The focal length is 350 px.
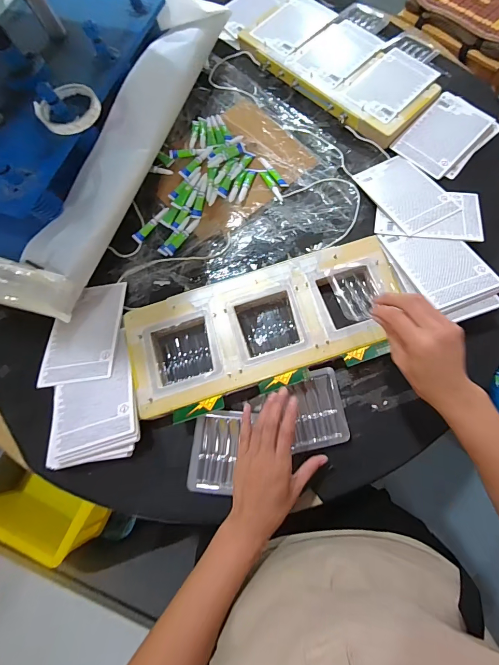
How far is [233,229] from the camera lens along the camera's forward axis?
0.618 meters

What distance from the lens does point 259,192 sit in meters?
0.622

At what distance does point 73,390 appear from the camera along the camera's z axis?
0.565m

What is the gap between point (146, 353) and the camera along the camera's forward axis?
1.846 feet

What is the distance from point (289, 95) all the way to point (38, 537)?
1083 millimetres

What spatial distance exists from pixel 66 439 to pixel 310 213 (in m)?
0.514

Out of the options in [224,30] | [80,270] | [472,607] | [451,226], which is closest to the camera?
[472,607]

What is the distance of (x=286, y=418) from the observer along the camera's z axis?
45.0 centimetres

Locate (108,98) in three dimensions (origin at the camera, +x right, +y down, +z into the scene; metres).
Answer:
(-0.237, -0.399, 0.566)

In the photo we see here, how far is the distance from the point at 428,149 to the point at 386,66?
198mm

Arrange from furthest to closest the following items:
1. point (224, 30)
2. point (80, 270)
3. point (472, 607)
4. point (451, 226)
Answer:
1. point (224, 30)
2. point (80, 270)
3. point (451, 226)
4. point (472, 607)

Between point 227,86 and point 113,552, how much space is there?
104.5cm

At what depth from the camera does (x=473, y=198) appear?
0.538 metres

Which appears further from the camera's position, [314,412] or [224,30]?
[224,30]

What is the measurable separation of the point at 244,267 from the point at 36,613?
2.413 feet

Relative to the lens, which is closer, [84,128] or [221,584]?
[221,584]

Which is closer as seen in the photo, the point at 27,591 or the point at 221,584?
the point at 221,584

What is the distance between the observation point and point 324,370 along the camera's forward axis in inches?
20.24

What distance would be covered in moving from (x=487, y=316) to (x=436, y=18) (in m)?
1.041

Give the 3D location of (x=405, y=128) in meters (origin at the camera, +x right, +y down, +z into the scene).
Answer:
(0.301, -0.393, 0.592)

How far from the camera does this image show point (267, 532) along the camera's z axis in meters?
0.438

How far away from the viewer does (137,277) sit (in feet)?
2.059

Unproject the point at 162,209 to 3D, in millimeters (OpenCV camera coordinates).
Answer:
(-156, -233, 638)
